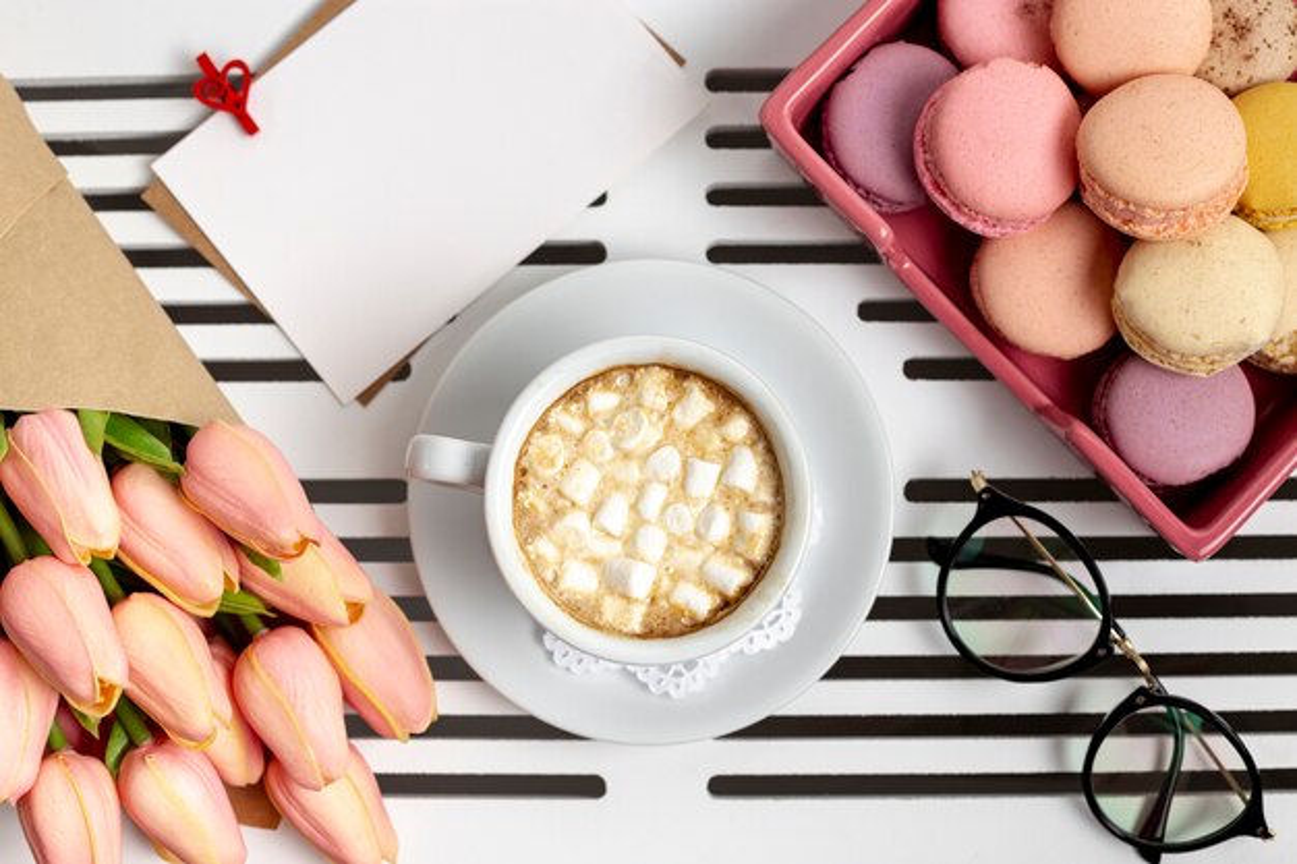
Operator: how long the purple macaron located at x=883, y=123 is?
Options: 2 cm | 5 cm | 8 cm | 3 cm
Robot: 5 cm
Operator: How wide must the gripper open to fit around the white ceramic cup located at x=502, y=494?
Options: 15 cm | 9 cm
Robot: 9 cm
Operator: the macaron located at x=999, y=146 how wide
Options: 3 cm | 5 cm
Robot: 5 cm
